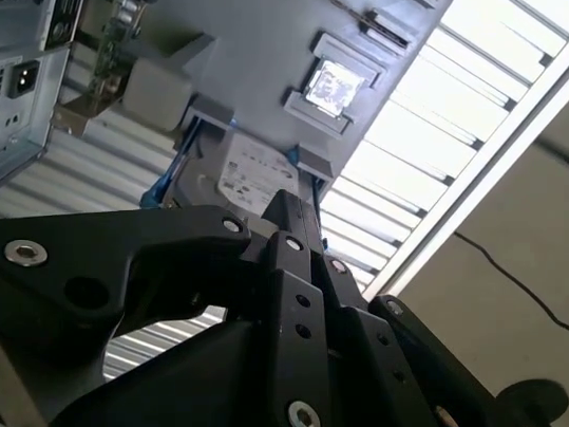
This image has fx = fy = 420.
The straight-line distance between the surface at 320,159 and the surface at 458,173 is 13.1 centimetres.
Checking the surface at 62,221 against the surface at 348,178, the one with less depth is the surface at 62,221.
The range from the camera to the surface at 458,173 is 38.5 centimetres.
